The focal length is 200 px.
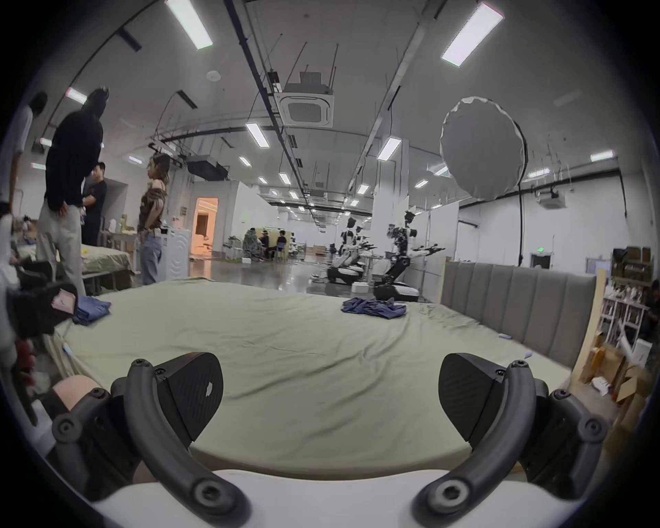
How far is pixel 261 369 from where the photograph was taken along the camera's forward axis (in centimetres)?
41.6

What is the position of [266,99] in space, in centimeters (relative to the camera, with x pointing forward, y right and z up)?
(288.4, -126.6, 331.3)

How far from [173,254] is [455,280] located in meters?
3.46

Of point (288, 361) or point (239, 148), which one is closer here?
point (288, 361)

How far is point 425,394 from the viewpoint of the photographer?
1.186 ft

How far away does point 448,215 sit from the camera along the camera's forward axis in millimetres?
2848

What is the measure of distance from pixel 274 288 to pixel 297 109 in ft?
11.29

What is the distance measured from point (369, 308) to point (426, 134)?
7099mm

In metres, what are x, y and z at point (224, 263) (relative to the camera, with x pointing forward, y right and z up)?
(5.640, -3.337, 0.044)

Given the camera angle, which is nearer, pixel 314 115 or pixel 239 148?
pixel 314 115

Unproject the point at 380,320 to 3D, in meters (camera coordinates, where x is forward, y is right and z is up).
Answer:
(0.909, 0.248, -0.271)

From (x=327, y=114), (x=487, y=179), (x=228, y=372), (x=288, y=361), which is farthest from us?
(x=327, y=114)

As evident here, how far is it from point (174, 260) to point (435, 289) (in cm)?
436.6

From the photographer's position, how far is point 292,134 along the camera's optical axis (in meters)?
6.55

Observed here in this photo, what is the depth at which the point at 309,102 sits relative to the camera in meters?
2.66

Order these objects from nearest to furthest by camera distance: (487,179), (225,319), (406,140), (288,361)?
(288,361)
(225,319)
(487,179)
(406,140)

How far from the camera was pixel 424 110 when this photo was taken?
4095 millimetres

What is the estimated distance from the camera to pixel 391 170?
251.84 inches

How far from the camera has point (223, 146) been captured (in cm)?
653.3

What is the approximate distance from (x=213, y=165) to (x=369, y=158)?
5948 mm

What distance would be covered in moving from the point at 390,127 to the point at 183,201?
8.31m

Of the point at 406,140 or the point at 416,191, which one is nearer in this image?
the point at 406,140

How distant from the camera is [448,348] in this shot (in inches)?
23.95
